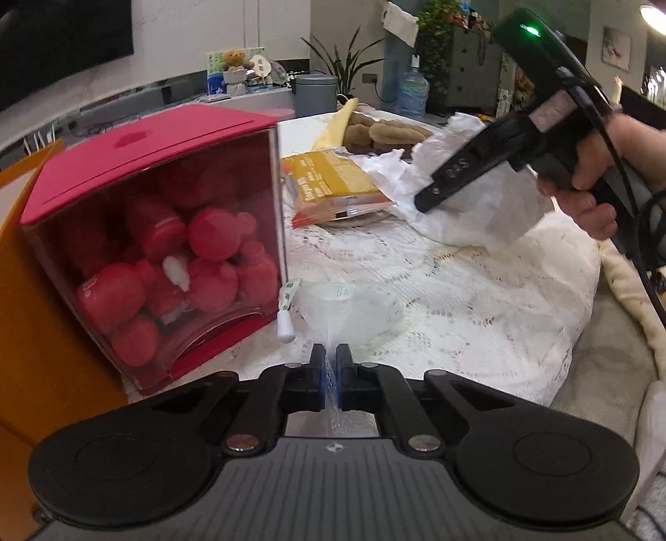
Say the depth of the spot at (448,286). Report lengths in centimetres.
21.8 centimeters.

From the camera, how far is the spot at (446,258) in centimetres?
Close to 23.9 centimeters.

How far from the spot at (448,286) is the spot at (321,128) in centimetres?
41.1 centimeters

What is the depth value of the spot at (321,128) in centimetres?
I'd say 50.6 centimeters.

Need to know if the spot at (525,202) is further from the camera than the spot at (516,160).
yes

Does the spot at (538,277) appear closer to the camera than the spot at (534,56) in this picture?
no

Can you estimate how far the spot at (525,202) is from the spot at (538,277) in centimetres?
That's roughly 6.5 centimeters.

